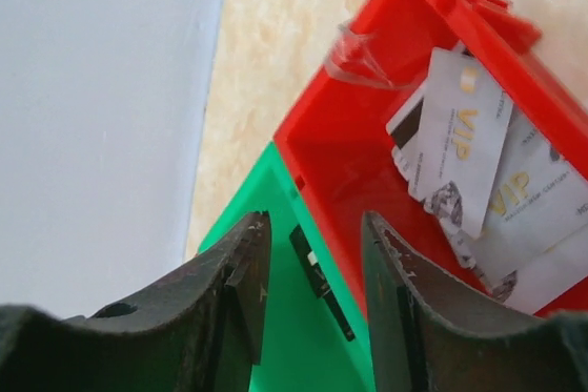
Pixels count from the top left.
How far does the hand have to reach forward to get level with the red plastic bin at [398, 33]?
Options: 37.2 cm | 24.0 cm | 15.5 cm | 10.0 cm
10.0 cm
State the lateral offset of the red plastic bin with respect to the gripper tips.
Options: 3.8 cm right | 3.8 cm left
3.8 cm right
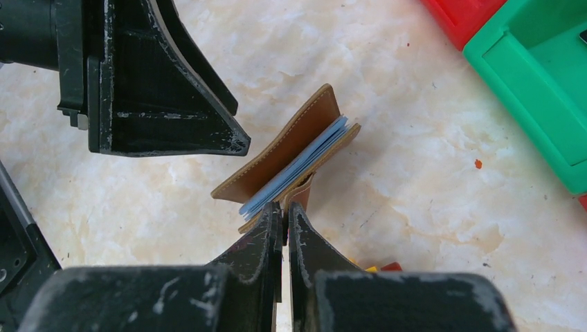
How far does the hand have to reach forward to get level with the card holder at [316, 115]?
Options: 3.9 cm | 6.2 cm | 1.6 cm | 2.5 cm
6.2 cm
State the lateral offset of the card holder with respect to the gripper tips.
1.8 cm right
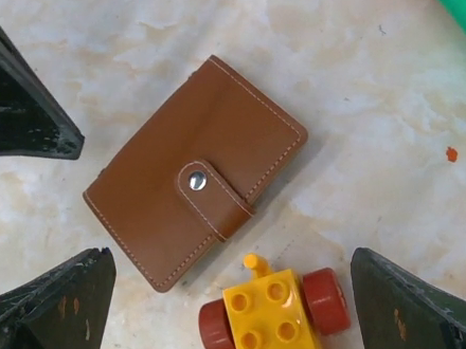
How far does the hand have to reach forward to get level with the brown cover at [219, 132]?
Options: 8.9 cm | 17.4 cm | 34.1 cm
8.9 cm
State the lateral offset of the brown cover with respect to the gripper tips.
0.6 cm left
